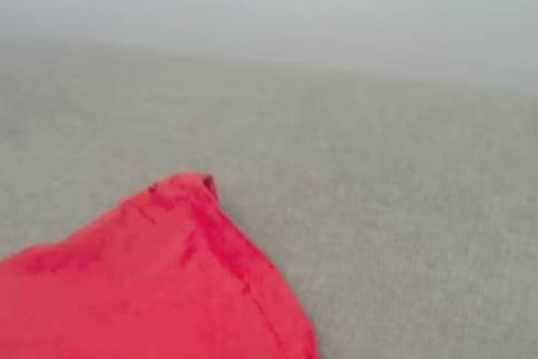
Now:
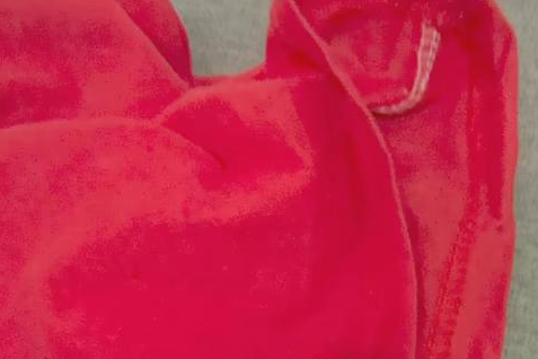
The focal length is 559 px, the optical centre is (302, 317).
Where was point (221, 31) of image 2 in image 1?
[312, 202]
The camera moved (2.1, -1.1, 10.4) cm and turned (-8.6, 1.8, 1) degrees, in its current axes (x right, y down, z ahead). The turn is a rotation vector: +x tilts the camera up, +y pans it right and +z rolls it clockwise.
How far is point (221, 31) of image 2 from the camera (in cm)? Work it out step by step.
In image 1: (312, 202)
Lens distortion: small
Corrected for the turn = (312, 202) rotated by (8.6, -1.8, -1) degrees = (292, 111)
Shift in y = 111 - 31 = 80 px
Pixels from centre = 111 - 317 = -206 px
Depth = (focal length × move down - pixels from centre × move ahead) / shift = (559 × (-1.1) - (-206) × 10.4) / 80 = (-614.9 - (-2142.4)) / 80 = 1527.5 / 80 = 19.1 cm
